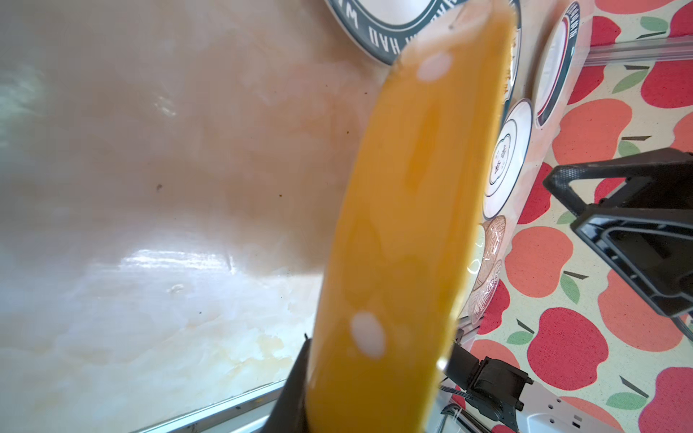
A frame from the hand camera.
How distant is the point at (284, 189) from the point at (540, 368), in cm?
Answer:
approx. 83.7cm
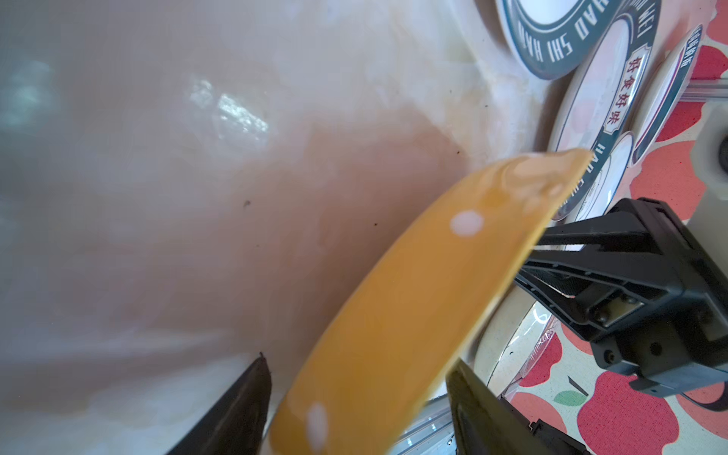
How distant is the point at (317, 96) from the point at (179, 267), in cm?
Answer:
approx. 6.8cm
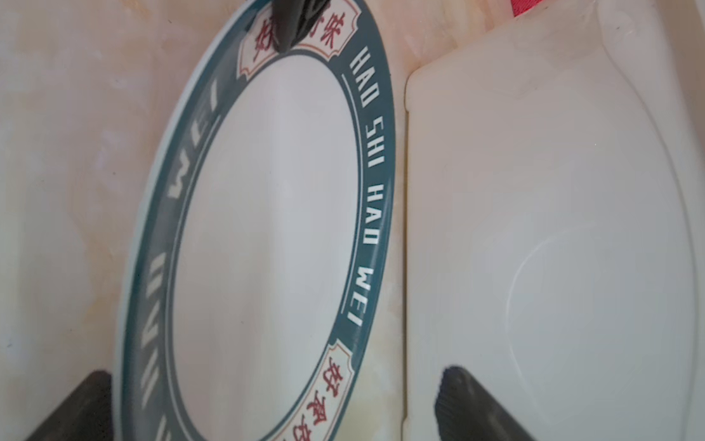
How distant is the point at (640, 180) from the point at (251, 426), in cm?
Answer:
approx. 19.3cm
